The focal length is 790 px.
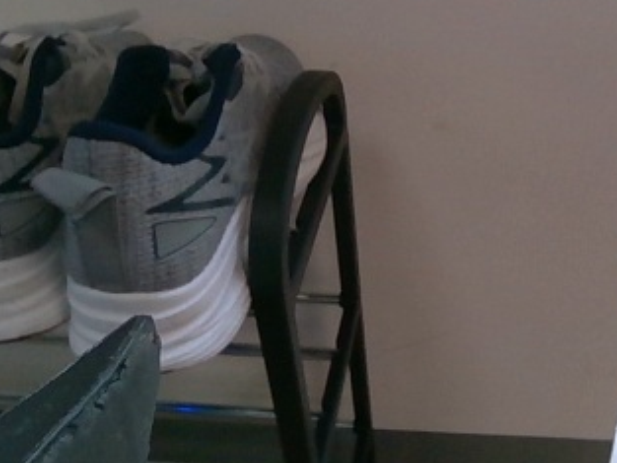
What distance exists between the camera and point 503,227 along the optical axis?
60.6 centimetres

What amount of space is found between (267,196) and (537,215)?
307 mm

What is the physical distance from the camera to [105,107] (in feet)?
1.212

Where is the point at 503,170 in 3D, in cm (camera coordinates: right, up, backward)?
(14.7, 4.6, -57.6)

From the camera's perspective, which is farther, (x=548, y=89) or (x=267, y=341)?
(x=548, y=89)

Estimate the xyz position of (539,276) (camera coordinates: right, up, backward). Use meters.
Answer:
(0.189, -0.038, -0.631)

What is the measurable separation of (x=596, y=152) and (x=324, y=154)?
21.2 cm

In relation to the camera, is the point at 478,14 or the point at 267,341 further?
the point at 478,14

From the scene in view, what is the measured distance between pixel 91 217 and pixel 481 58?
0.967 ft

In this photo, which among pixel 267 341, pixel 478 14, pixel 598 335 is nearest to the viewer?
pixel 267 341

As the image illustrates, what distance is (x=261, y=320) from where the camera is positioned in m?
0.357

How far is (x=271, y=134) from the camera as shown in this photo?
0.394m

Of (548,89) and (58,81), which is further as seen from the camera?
(548,89)

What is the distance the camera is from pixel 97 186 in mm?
351

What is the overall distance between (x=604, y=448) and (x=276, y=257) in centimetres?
56.2

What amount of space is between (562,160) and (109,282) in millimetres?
347

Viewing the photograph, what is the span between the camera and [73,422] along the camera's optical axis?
0.084 metres

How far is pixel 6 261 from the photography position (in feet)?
1.302

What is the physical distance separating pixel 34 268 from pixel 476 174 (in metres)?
0.318

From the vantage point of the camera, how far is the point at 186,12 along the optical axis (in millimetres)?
543

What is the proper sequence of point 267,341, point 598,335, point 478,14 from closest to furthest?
point 267,341
point 478,14
point 598,335

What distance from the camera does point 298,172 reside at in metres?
0.425

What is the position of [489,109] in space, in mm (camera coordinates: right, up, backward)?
(130, 88, -549)
